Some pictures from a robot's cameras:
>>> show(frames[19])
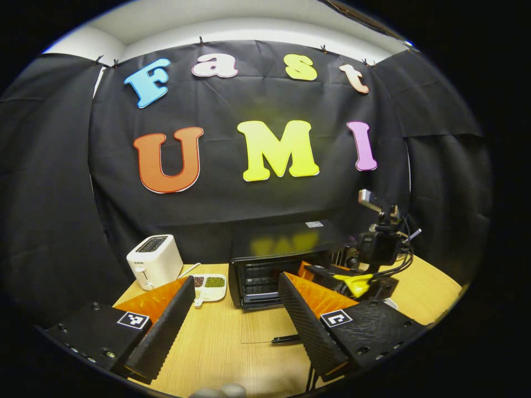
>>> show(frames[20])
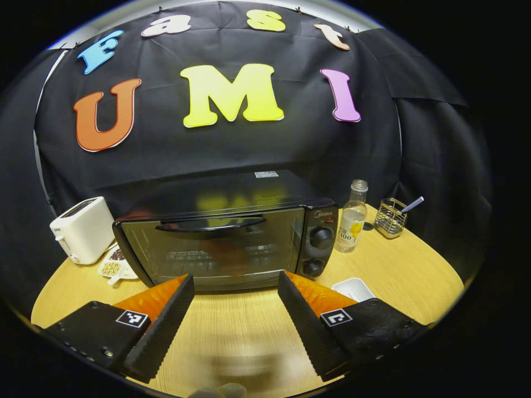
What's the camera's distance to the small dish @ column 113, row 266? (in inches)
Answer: 10.7 inches
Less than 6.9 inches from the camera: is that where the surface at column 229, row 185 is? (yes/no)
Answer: no
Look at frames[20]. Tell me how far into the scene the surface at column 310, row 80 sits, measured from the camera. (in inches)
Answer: 21.3 inches
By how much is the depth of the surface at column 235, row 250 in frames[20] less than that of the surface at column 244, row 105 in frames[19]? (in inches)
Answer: 17.9 inches
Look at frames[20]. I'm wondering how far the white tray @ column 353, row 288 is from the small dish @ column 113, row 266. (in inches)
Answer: 20.3 inches
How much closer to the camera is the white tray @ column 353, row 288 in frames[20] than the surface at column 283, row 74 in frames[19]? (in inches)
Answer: 17.5 inches
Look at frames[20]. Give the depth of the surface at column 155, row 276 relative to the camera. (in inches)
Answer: 9.0 inches
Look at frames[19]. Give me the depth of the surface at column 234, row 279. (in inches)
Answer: 14.5 inches
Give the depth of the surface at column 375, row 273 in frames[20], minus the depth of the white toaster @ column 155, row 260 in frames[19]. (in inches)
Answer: -4.1 inches
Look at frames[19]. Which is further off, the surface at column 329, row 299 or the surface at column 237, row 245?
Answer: the surface at column 237, row 245
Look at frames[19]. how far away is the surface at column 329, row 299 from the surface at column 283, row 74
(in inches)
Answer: 39.5 inches
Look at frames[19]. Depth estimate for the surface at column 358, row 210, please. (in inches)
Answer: 32.2 inches
